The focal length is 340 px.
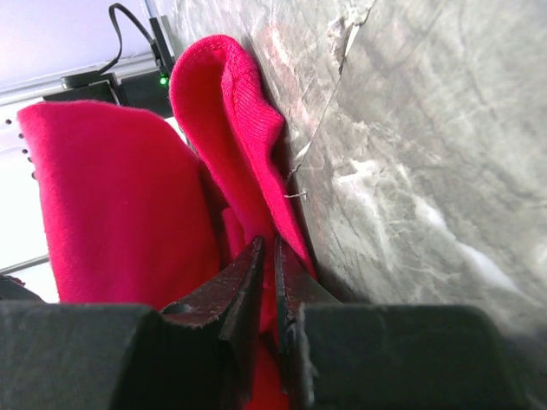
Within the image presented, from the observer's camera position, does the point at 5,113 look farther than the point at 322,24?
Yes

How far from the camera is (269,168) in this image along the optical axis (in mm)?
114

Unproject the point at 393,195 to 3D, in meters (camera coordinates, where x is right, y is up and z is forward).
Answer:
(0.021, 0.002, 0.060)

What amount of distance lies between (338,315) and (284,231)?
9.1 centimetres

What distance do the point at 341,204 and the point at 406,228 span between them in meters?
0.03

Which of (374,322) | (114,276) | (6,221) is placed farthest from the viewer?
(6,221)

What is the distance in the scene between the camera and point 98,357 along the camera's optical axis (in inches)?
1.35

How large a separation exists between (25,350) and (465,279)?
0.05 m

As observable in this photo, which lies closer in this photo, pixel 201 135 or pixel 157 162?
pixel 201 135

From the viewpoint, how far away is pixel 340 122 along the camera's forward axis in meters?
0.07

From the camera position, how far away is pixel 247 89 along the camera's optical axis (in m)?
0.11

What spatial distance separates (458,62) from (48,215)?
14.2cm

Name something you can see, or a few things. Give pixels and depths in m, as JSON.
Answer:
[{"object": "red shirt", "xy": [214, 126], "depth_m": 0.133}]

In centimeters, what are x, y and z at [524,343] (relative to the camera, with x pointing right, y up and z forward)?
(2.3, -1.3, 3.1)

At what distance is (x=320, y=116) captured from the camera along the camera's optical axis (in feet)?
0.26

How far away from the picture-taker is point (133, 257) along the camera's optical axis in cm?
13.6

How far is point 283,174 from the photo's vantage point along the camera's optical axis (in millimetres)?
121

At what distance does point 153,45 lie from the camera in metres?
0.49
